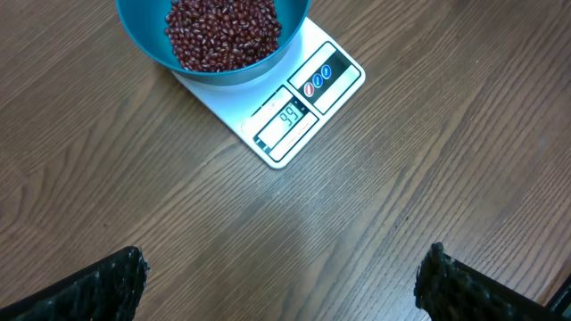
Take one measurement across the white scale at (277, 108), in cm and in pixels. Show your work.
Physical size ≈ 15.2 cm
Edges: (225, 124), (318, 27)
Apparent size = sqrt((318 - 225)^2 + (124 - 27)^2) = 134 px
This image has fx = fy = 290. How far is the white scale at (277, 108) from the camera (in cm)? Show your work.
Distance from the camera = focal length * physical size / apparent size = 290 * 15.2 / 134 = 32.9 cm
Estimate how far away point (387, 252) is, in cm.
31.2
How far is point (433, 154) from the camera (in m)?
0.330
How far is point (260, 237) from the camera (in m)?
0.311
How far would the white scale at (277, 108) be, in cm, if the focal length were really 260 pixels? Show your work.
Distance from the camera = focal length * physical size / apparent size = 260 * 15.2 / 134 = 29.5 cm
